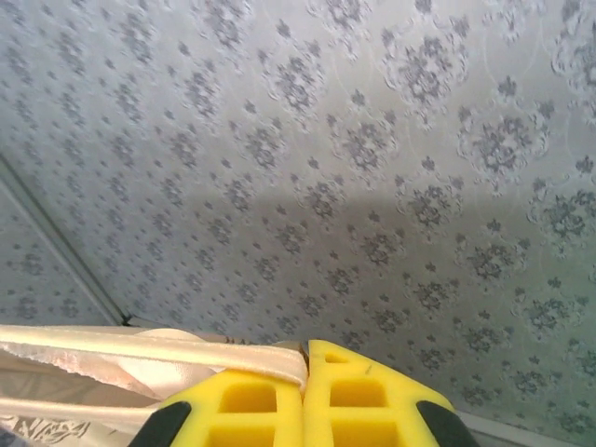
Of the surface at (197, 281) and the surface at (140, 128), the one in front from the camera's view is the surface at (140, 128).
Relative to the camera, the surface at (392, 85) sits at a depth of 30 centimetres.
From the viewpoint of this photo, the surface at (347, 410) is 6 centimetres away.
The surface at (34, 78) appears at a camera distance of 49 centimetres.
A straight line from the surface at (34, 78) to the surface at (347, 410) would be 61 centimetres long.
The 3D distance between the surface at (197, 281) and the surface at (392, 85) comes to 48 centimetres.
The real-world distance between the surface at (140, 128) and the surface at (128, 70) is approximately 7 centimetres.
